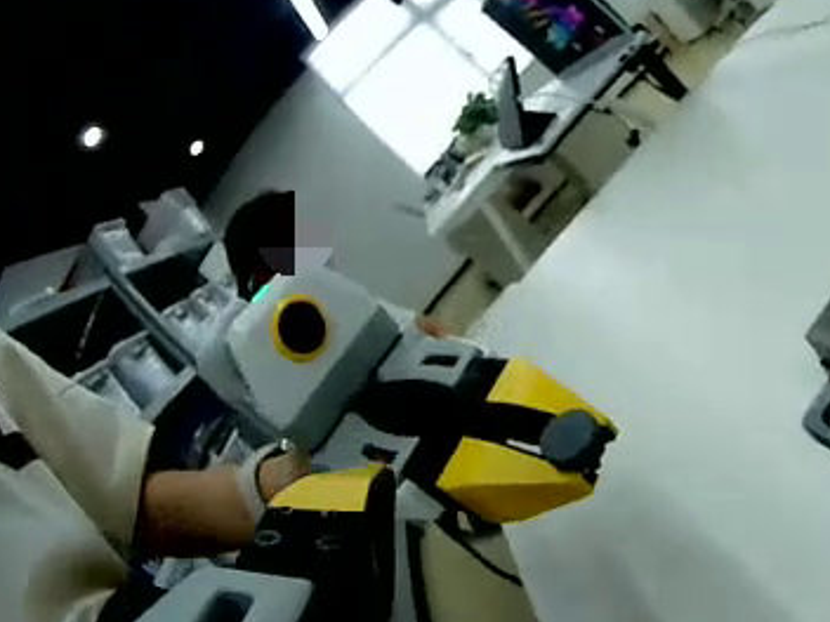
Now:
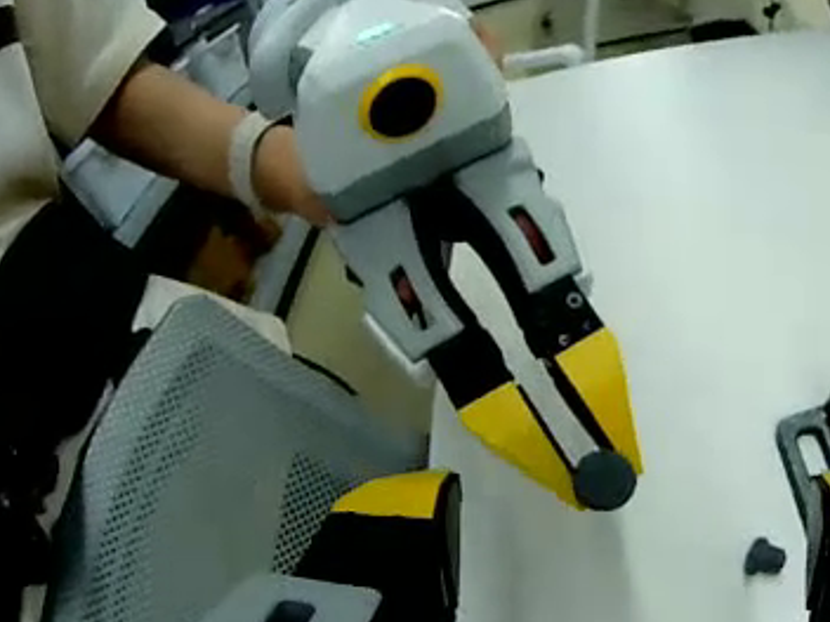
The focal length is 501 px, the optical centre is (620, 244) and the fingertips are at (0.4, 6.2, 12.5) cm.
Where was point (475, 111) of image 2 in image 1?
[358, 313]
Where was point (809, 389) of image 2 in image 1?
[814, 375]
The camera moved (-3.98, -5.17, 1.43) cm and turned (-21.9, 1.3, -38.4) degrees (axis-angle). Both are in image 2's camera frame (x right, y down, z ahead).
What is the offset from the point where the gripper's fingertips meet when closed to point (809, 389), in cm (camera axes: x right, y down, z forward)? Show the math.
In image 1: (814, 375)
Lens distortion: significant, but it mostly cancels in the depth
Corrected for the turn = (814, 375) rotated by (21.9, -1.3, 38.4) degrees = (735, 276)
Disparity in y = 276 − 389 = -113 px
Pixels from centre = 276 − 244 = 32 px
Depth = (focal length × move down − pixels from centre × move ahead) / disparity = (501 × (-5.17) − 32 × 1.43) / (-113) = (-2590.17 − 45.76) / (-113) = -2635.93 / (-113) = 23.3 cm
Right of the camera ≈ 9.6 cm
Down from the camera ≈ 7.4 cm
From the fingertips = (right, down, depth) − fingertips = (9.6, 7.4, 23.3) − (0.4, 6.2, 12.5) = (9.2, 1.2, 10.8) cm
Between the fingers? no
